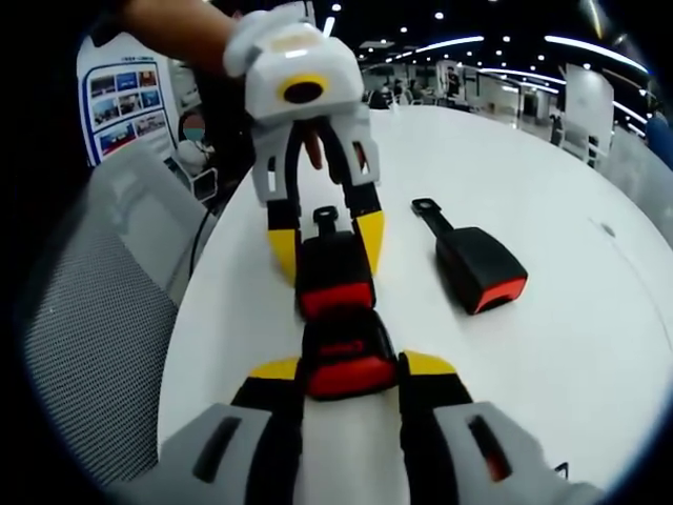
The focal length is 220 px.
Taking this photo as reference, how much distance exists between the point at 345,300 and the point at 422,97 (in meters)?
6.18

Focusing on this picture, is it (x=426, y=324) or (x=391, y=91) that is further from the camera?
(x=391, y=91)

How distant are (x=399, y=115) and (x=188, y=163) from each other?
5.247 ft

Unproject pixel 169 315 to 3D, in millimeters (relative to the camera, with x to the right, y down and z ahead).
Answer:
(-283, 94, 266)

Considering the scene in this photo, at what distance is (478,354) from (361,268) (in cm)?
9.7

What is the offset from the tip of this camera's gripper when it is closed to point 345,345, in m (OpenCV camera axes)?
(-0.004, -0.016, -0.017)

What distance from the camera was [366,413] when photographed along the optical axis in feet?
0.33

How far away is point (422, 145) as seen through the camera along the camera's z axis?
437 mm

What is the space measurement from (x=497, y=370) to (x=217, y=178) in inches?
74.77

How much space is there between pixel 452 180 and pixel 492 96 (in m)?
6.30

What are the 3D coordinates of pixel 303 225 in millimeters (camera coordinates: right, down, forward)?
(-47, -35, 244)

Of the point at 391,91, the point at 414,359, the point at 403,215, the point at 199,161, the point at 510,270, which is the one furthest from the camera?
the point at 391,91

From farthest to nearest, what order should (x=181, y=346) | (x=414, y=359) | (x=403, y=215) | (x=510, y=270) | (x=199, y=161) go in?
(x=199, y=161), (x=403, y=215), (x=181, y=346), (x=510, y=270), (x=414, y=359)

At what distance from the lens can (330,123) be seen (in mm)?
141

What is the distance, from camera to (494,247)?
0.14 meters

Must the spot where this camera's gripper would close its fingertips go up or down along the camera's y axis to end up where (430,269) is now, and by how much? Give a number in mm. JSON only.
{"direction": "up", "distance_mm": 51}

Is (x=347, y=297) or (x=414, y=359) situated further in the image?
(x=347, y=297)

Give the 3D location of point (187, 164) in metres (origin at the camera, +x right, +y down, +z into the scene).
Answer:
(-1.280, -0.752, 1.353)

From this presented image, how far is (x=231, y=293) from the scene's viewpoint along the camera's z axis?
0.18 meters

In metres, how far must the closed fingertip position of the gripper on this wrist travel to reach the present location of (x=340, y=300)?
0.04

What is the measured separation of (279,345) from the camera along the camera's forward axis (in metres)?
0.14

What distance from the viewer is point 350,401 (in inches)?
4.22

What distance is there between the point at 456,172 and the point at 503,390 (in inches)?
12.82

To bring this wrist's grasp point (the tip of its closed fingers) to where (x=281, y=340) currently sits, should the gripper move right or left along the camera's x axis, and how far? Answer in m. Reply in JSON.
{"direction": "left", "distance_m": 0.049}

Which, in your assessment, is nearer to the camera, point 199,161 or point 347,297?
point 347,297

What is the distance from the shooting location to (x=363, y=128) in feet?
0.48

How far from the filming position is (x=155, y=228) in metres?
0.24
